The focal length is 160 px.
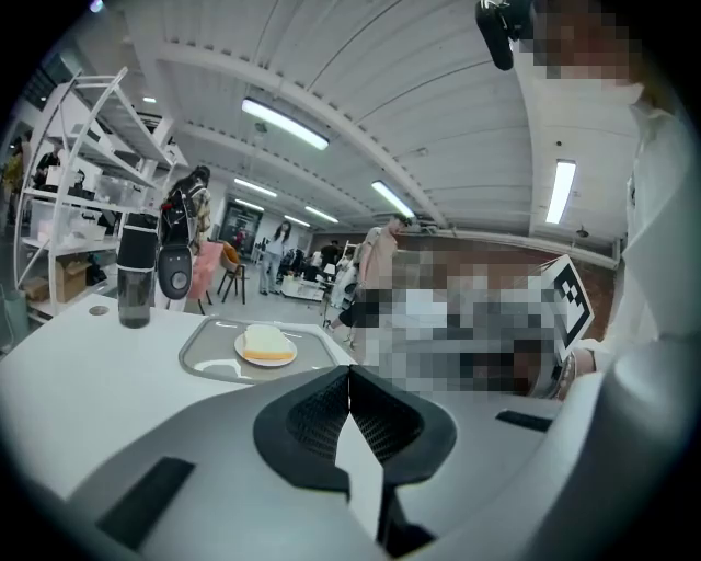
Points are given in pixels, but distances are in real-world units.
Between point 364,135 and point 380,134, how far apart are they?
23.6 centimetres

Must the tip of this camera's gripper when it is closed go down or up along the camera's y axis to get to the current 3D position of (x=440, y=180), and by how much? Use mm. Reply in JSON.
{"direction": "up", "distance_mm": 1816}

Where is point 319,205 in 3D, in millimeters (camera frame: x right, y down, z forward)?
(-1019, -2565, 5208)

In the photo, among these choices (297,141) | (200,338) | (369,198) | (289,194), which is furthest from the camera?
(289,194)

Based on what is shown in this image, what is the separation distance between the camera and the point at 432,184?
2.596m

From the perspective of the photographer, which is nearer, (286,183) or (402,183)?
(402,183)

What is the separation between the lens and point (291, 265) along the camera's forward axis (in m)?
4.704

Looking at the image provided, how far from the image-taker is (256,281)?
408.9cm

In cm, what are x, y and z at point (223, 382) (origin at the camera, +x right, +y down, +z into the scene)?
(-22.8, 18.4, 23.0)

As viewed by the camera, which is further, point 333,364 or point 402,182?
point 402,182

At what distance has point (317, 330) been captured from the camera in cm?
61.1

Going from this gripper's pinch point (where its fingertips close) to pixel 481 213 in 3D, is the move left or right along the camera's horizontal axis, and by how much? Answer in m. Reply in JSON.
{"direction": "right", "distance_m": 2.706}

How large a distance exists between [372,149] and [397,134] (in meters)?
0.405

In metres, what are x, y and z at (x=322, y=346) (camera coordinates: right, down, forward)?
(-0.085, 0.203, 0.495)

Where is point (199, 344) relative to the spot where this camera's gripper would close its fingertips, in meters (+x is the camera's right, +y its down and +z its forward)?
(-0.341, 0.086, 0.170)

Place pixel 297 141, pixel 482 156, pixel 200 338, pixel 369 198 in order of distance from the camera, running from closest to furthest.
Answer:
1. pixel 200 338
2. pixel 482 156
3. pixel 297 141
4. pixel 369 198

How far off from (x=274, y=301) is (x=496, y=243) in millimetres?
4664

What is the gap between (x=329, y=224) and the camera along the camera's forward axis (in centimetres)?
556.2

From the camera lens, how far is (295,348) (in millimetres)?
425

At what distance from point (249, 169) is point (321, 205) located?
8.084 feet

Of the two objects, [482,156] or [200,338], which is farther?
[482,156]

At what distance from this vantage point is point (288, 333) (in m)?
0.507

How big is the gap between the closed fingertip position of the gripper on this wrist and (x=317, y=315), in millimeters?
3235

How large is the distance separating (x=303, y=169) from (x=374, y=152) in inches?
80.77

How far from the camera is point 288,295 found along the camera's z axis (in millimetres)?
3679

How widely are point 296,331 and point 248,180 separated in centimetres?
570.5

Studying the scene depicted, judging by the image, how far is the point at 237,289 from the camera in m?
2.707
